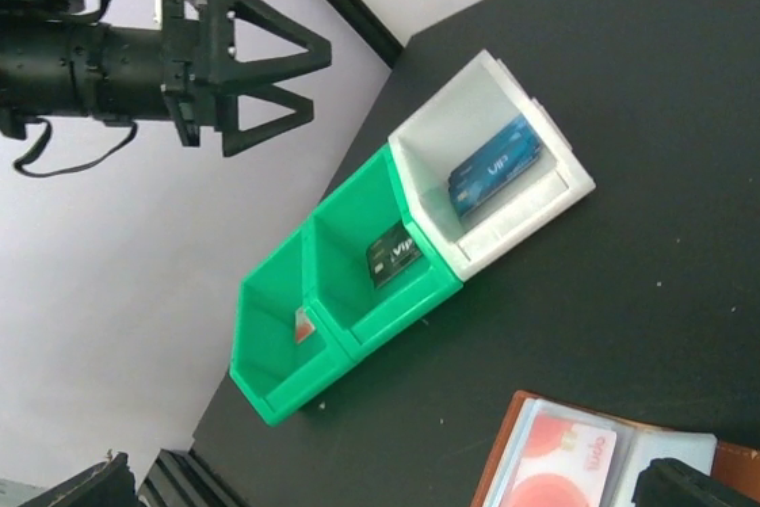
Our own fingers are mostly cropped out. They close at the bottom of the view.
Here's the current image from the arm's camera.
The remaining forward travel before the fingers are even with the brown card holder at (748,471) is 11.4 centimetres.
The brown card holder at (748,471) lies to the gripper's right.
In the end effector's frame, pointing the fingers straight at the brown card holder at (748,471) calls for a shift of 16.8 centimetres right and 10.2 centimetres down.
